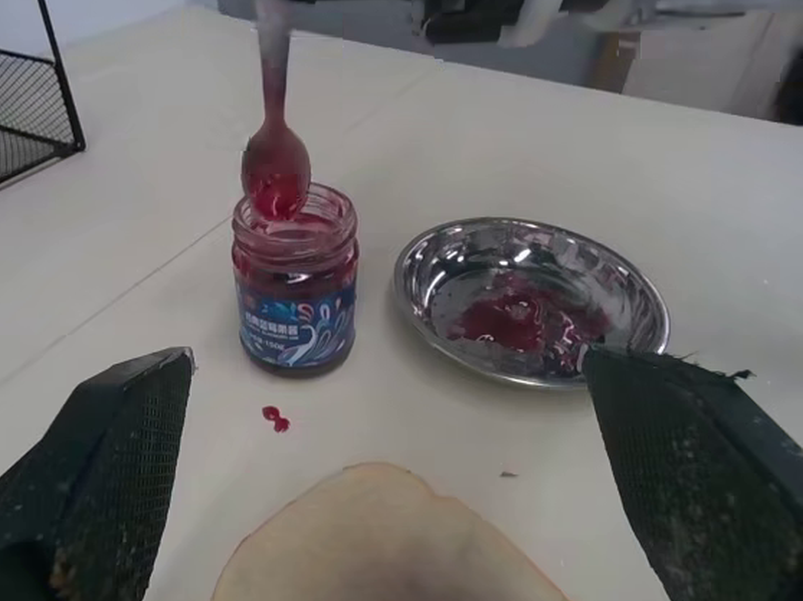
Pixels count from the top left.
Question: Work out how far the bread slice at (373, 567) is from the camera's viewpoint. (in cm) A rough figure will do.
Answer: The depth of the bread slice at (373, 567) is 19 cm.

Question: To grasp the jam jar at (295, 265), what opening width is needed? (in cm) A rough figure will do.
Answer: The jam jar at (295, 265) has a width of 5 cm.

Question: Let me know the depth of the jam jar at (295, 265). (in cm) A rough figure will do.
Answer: The z-distance from the camera to the jam jar at (295, 265) is 23 cm.

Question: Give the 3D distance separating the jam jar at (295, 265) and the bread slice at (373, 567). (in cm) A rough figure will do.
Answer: The Euclidean distance from the jam jar at (295, 265) to the bread slice at (373, 567) measures 12 cm.

